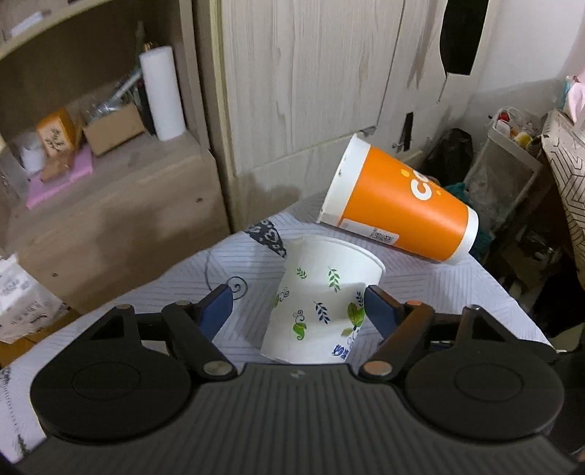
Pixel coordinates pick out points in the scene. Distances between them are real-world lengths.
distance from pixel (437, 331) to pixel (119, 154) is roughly 55.4 cm
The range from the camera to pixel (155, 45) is 37.9 cm.
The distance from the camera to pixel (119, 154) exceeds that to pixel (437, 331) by 34.6 cm.
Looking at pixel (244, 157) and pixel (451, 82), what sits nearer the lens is pixel (244, 157).
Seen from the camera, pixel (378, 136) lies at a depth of 68.2 cm.
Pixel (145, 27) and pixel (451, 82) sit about 94.5 cm from each other.
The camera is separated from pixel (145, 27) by 40.5 cm.
